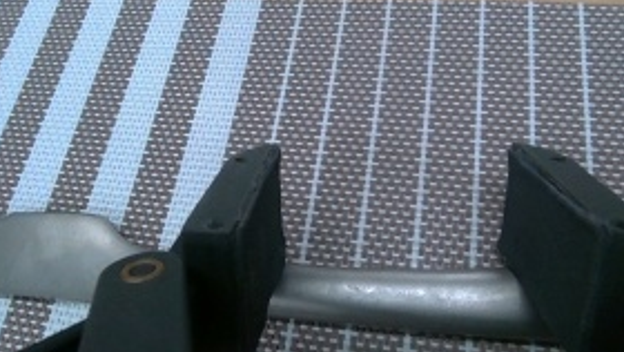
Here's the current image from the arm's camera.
Depth comparison of the spot at (x=498, y=203) and the spot at (x=384, y=25): the farther is the spot at (x=384, y=25).
The distance between the lens and the spot at (x=188, y=212) is 4.8 inches.
The depth of the spot at (x=591, y=83) is 4.5 inches.
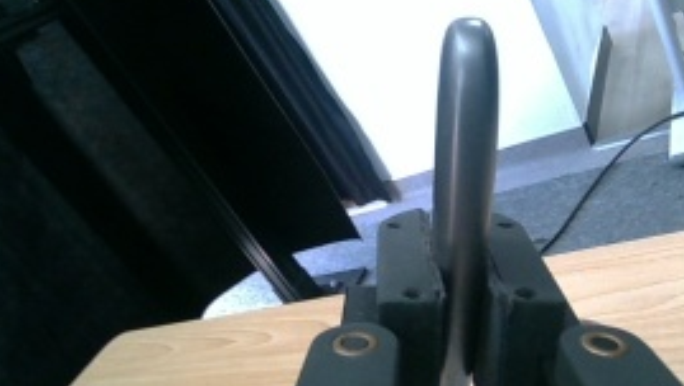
Depth comparison of the spot at (x=349, y=351) and the spot at (x=235, y=29): the farther is the spot at (x=235, y=29).
The distance between the lens and the spot at (x=532, y=201) is 61.1 inches.
The depth of the spot at (x=596, y=156) is 60.9 inches.
